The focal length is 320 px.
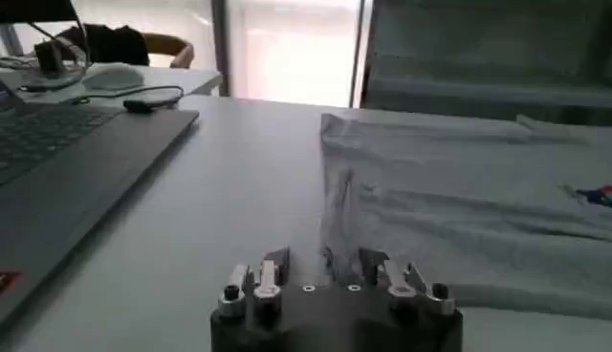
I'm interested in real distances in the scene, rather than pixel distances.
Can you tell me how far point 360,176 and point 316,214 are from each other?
84 mm

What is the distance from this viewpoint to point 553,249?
23.9cm

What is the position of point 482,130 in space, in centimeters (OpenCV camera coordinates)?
(26.8, -7.5, 48.0)

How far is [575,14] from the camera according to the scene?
1.206m

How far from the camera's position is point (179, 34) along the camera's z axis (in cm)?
164.9

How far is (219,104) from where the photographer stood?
0.534 meters

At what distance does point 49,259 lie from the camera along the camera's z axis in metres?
0.203

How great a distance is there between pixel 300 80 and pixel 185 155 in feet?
4.502

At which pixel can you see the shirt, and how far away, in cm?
(459, 192), 31.8 cm

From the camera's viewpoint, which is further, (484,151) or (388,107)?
(388,107)

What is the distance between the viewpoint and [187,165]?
1.128 feet

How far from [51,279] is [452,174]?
1.209 feet

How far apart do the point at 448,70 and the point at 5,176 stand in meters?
1.285

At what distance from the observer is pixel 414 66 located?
1.212 meters

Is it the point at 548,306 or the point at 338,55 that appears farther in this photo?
the point at 338,55

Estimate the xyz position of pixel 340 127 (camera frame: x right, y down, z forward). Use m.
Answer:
(0.049, -0.076, 0.463)

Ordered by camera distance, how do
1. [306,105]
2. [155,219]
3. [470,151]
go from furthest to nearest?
[306,105]
[470,151]
[155,219]

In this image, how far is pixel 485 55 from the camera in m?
1.306
